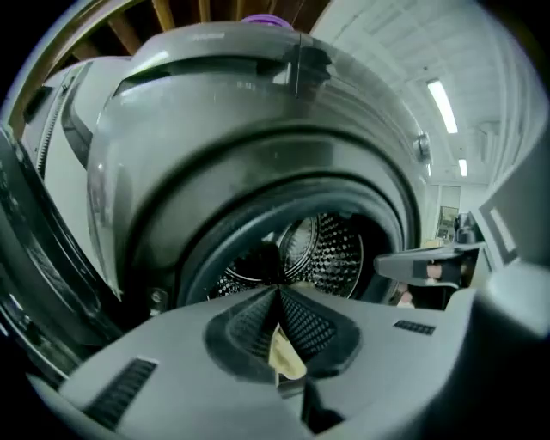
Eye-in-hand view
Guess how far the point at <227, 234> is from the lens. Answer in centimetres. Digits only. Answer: 10.4
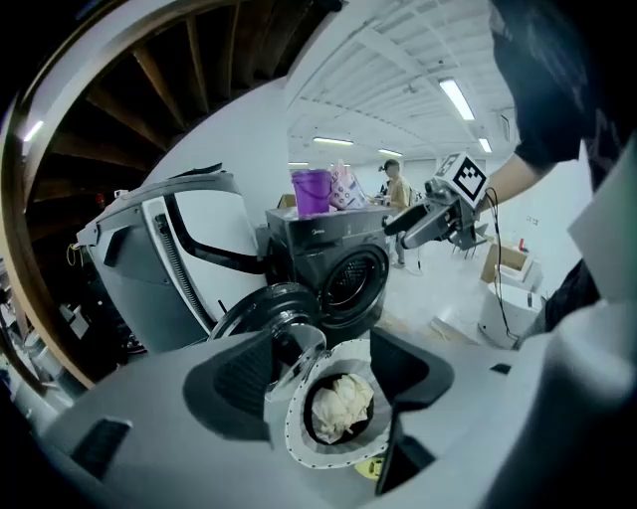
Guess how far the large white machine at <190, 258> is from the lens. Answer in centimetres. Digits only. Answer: 42.6
